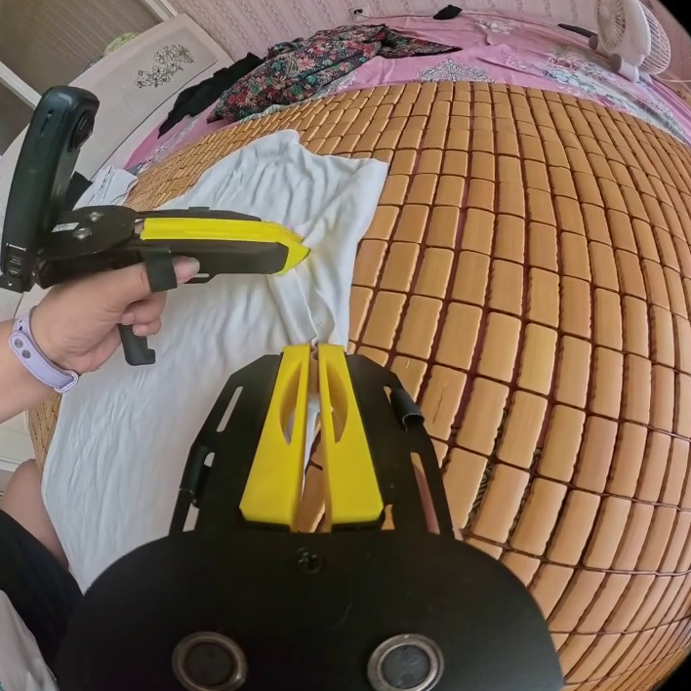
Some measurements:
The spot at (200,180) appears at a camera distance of 31.7 cm.
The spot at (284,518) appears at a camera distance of 5.5 cm.
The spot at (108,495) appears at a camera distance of 18.1 cm.
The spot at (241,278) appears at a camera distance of 21.9 cm.
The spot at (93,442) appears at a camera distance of 21.5 cm.
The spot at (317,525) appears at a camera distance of 12.9 cm.
